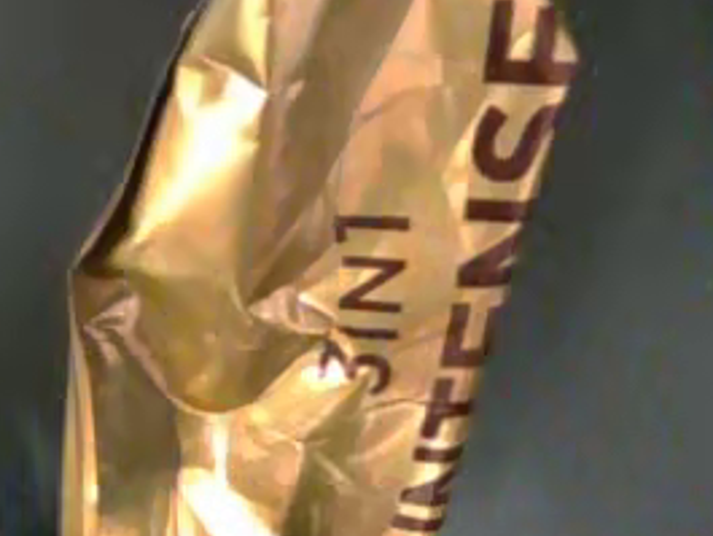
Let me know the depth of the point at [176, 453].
Somewhere near 8.0cm.

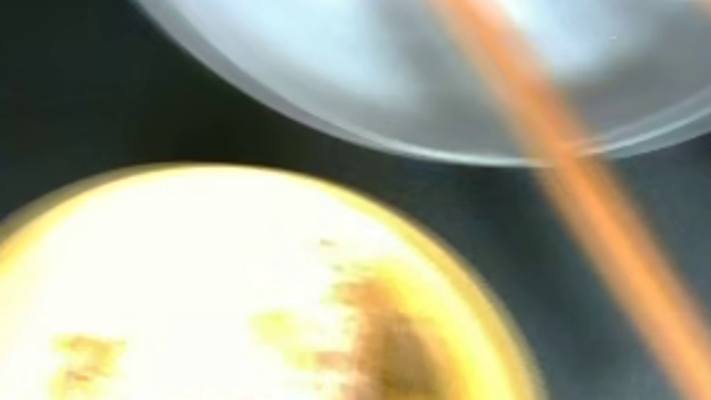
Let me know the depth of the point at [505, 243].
Somewhere near 19.4cm.

